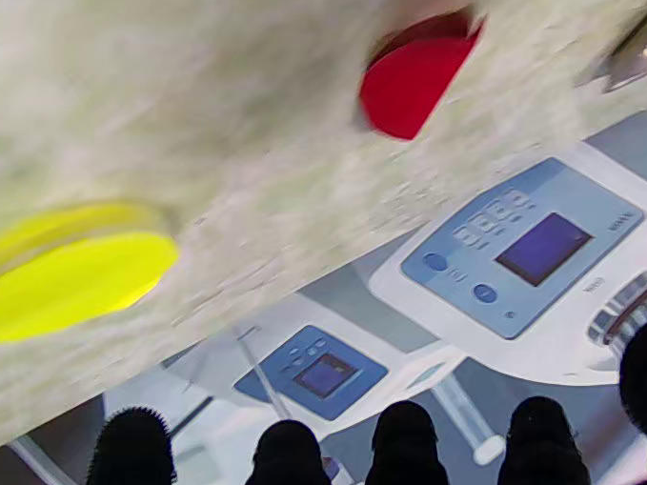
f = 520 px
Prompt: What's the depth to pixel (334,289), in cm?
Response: 60.3

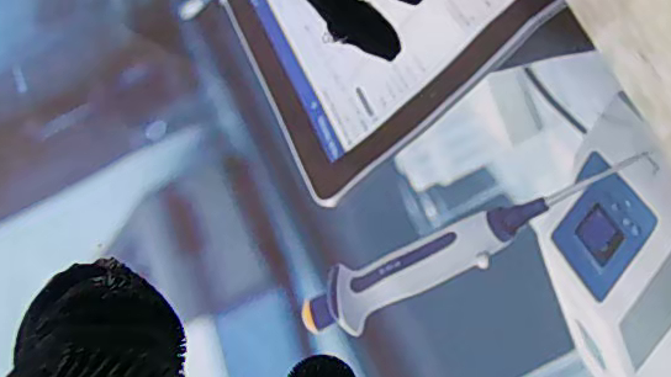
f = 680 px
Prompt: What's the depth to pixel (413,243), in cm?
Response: 75.3

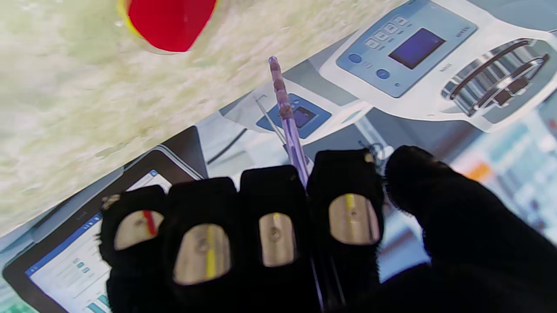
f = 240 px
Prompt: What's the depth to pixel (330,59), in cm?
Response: 53.6

